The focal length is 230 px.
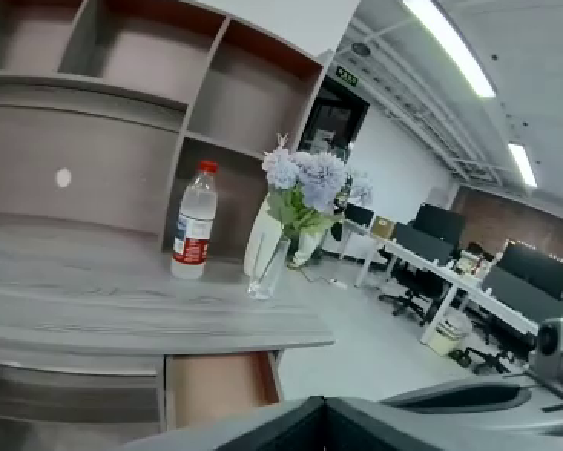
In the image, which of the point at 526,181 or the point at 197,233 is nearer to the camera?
the point at 197,233

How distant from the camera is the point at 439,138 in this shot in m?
3.86

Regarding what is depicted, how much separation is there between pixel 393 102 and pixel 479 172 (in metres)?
2.88

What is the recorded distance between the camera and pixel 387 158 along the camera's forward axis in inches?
158.62

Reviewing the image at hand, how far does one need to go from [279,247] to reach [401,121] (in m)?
4.51

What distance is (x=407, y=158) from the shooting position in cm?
418.0

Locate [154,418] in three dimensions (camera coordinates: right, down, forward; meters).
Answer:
(-0.385, 0.499, 0.473)

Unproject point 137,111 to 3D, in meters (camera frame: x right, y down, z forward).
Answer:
(-0.353, -0.291, 0.537)

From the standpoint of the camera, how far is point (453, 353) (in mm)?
1701

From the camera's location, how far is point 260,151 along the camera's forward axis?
67.9 cm

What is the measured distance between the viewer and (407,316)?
94.89 inches

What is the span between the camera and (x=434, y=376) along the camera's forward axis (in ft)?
4.40

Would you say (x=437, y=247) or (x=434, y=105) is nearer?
(x=437, y=247)

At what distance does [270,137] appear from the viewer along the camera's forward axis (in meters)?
0.68

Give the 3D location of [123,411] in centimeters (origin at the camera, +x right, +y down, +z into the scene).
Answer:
(-47.2, 47.4, 46.0)

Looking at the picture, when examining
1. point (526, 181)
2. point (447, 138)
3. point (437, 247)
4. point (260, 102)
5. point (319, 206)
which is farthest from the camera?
point (447, 138)

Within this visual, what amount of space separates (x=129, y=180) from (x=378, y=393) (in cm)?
158.4

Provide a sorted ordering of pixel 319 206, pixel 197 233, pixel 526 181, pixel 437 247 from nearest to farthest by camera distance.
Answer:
pixel 319 206
pixel 197 233
pixel 437 247
pixel 526 181

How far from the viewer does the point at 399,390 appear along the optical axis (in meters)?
1.13

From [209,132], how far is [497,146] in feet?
14.70

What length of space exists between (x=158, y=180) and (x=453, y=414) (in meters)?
0.71

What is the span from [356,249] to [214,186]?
3.93m
